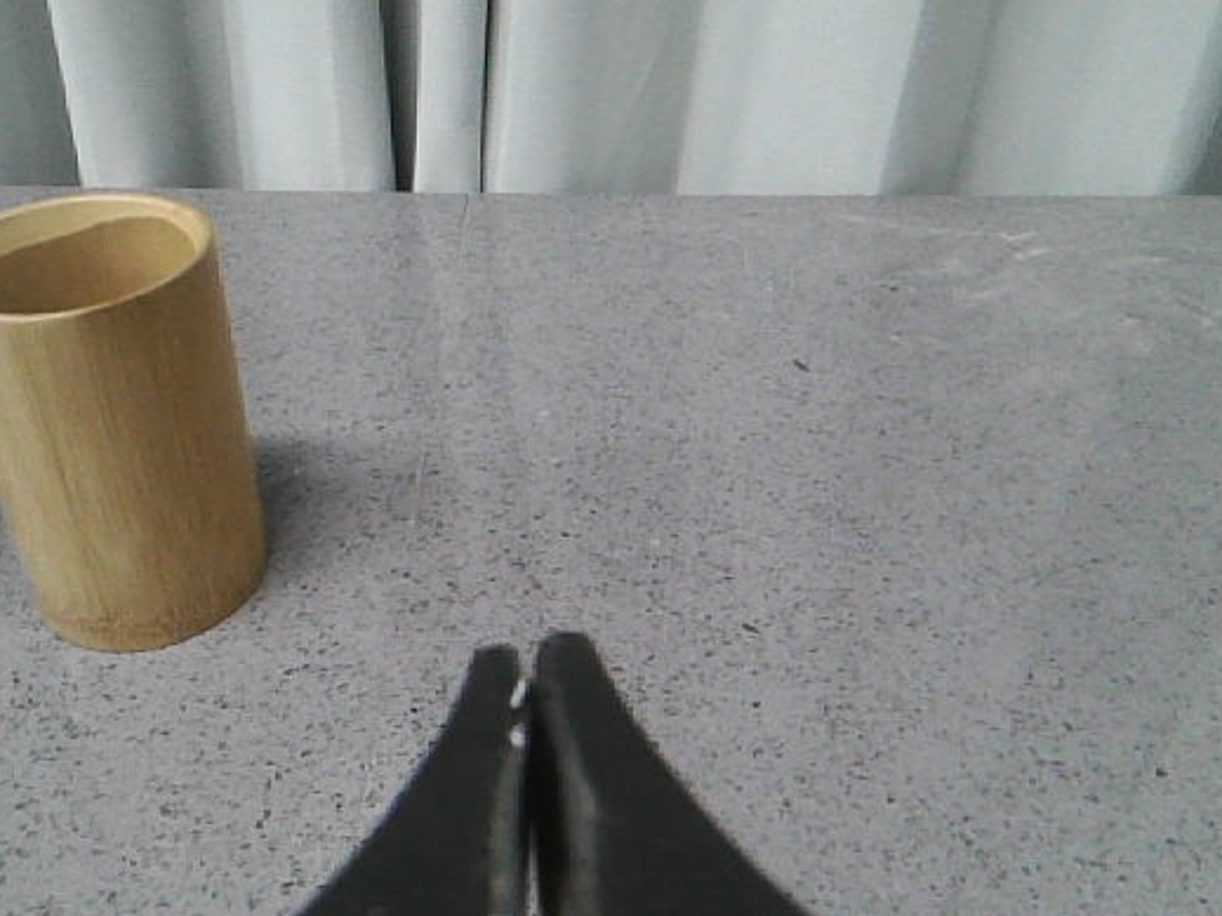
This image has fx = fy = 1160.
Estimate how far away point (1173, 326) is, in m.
0.558
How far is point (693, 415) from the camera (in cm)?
49.8
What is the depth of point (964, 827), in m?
0.328
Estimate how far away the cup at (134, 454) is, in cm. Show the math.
True span: about 14.8 cm
Edges: (49, 199), (195, 634)
Apparent span = sqrt((195 - 49)^2 + (634 - 199)^2) = 459 px
Distance = focal length * true span / apparent span = 1160 * 14.8 / 459 = 37.4 cm
